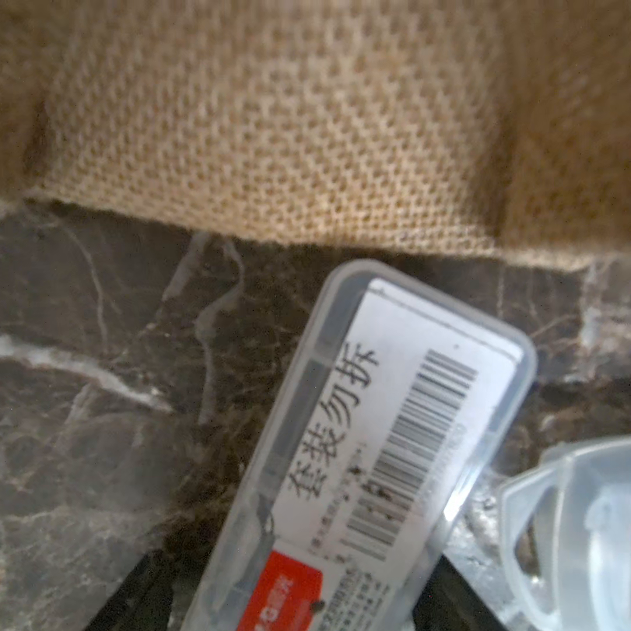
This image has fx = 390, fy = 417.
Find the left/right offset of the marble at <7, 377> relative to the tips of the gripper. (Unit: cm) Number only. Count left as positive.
+6.6

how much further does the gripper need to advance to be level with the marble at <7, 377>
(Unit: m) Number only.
0.017

